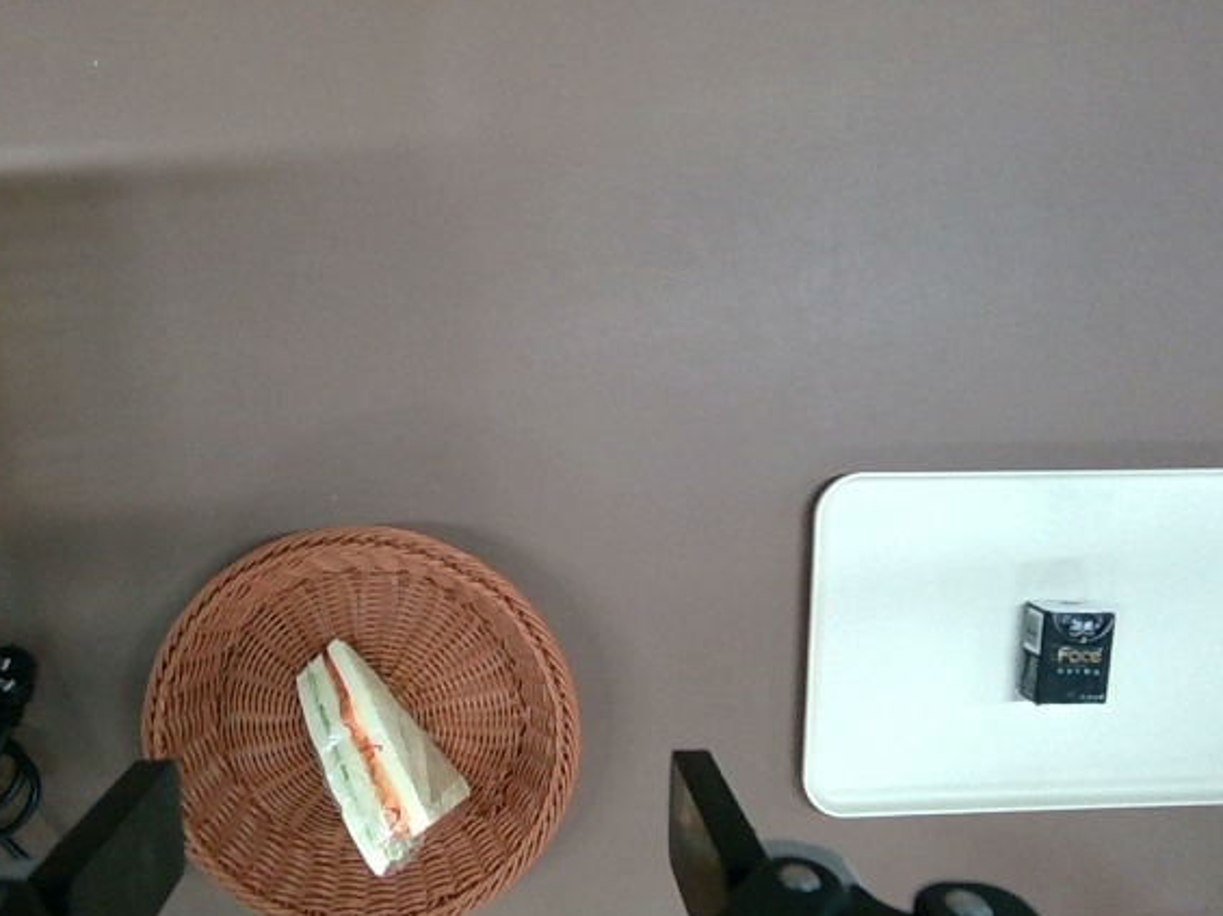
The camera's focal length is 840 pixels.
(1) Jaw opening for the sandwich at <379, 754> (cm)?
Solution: 6.7
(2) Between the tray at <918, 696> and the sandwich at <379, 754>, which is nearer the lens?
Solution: sandwich
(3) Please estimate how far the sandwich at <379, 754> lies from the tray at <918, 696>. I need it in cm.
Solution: 40.3
